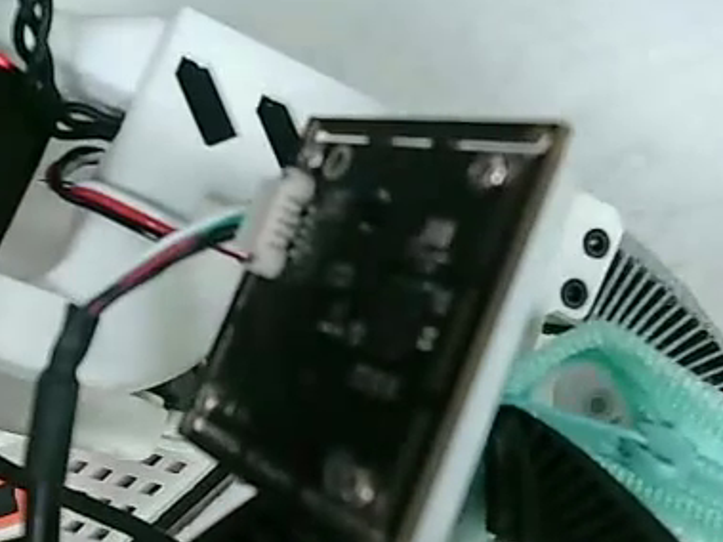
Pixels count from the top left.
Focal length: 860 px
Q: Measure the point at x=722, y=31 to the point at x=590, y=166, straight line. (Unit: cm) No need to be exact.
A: 8
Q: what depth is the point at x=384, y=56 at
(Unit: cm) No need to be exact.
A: 33
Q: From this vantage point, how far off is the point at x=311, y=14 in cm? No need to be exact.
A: 33
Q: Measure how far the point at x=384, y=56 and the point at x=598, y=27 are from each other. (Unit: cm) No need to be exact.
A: 8
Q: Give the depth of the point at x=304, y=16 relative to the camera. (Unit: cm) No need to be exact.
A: 33
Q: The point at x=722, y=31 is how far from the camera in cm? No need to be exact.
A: 33
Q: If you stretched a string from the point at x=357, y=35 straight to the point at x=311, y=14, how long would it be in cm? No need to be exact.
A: 2
